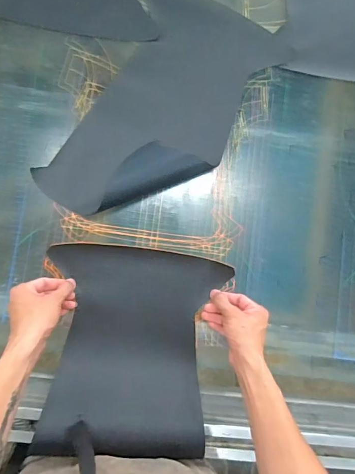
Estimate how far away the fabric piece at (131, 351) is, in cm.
55.4
